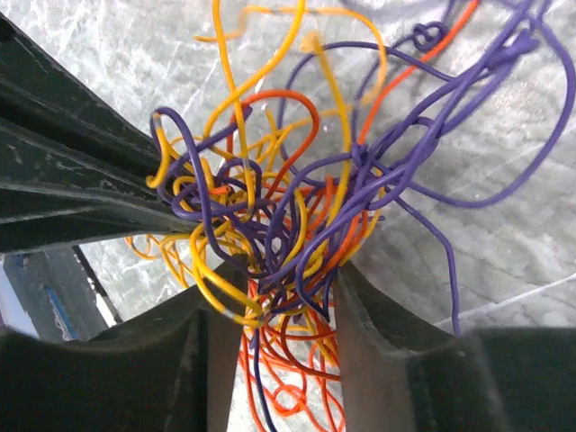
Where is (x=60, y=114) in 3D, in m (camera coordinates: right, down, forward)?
(-0.058, -0.026, 0.101)

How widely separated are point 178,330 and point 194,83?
0.551 ft

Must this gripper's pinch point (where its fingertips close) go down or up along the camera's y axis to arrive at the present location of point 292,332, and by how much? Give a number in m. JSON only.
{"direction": "down", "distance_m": 0.030}

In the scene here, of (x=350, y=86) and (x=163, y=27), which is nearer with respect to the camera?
(x=350, y=86)

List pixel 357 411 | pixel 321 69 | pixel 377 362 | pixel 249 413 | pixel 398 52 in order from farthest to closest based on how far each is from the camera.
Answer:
pixel 249 413, pixel 321 69, pixel 398 52, pixel 357 411, pixel 377 362

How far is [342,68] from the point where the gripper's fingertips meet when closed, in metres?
0.08

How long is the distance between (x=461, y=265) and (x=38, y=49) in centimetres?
14.1

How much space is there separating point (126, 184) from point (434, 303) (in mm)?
112

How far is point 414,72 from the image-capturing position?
13.8cm

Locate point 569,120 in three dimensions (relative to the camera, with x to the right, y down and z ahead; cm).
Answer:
(8.3, -2.8, 11.1)

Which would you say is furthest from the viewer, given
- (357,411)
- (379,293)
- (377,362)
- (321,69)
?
(321,69)

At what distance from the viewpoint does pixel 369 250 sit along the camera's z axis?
0.512ft

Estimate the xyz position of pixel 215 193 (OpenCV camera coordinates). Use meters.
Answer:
(-0.022, -0.007, 0.122)

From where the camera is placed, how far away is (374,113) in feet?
0.49

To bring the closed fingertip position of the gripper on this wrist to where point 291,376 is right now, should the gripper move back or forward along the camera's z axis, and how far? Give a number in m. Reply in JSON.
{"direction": "forward", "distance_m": 0.039}

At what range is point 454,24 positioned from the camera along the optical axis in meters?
0.13

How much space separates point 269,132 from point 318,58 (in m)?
0.04

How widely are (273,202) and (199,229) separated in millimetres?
25

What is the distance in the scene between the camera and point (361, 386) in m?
0.07

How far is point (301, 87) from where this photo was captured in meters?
0.17

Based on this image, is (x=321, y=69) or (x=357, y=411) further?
(x=321, y=69)

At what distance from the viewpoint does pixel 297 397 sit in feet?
0.61

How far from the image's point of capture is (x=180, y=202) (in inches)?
4.63

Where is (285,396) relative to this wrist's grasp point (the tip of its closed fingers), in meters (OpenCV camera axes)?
(-0.001, 0.071, 0.042)

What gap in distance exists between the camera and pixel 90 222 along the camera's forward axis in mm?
137

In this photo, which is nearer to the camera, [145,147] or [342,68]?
[145,147]

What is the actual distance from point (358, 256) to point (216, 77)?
0.12 m
